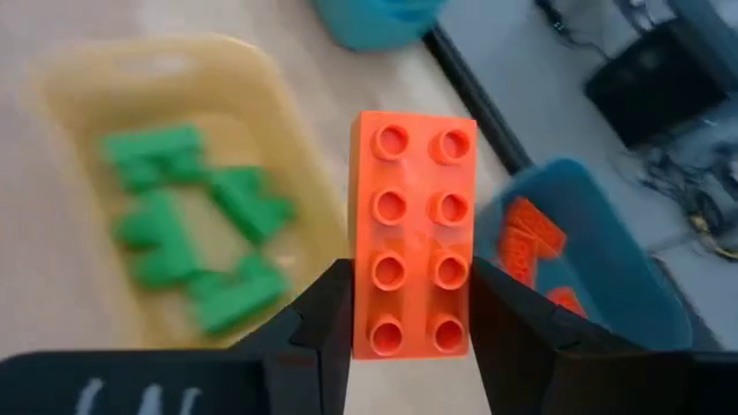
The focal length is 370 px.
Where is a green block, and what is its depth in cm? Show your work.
Position in the image: (150, 231)
Edge pixels: (139, 205), (171, 284)
Span in the image = sqrt((171 - 139)^2 + (284 - 205)^2) = 85 px
Real span: about 5.7 cm
Distance = focal length * real span / span in the image = 370 * 5.7 / 85 = 24.8 cm
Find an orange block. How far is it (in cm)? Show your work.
Position in the image: (411, 197)
Edge pixels: (407, 358), (414, 114)
Span in the image = sqrt((414 - 407)^2 + (358 - 114)^2) = 244 px
Real span: about 6.3 cm
Distance = focal length * real span / span in the image = 370 * 6.3 / 244 = 9.6 cm
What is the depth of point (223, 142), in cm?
31.2
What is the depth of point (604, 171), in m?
1.97
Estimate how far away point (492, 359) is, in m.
0.08
